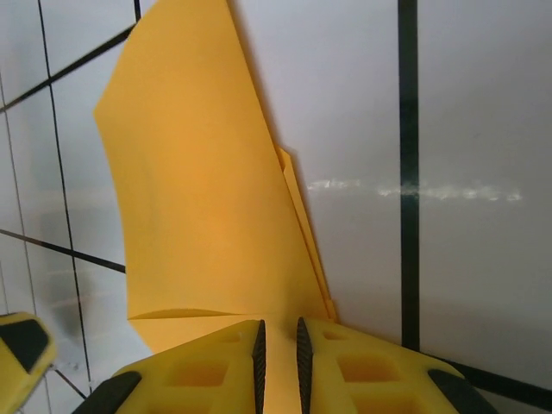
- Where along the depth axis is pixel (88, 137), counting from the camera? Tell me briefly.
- 16.9 cm or so.
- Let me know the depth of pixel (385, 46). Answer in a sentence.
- The camera is 7.1 cm from pixel (385, 46).
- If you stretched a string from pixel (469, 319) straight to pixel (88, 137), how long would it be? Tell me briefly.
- Around 17.6 cm, point to point.
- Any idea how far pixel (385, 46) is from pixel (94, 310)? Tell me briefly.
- roughly 19.9 cm
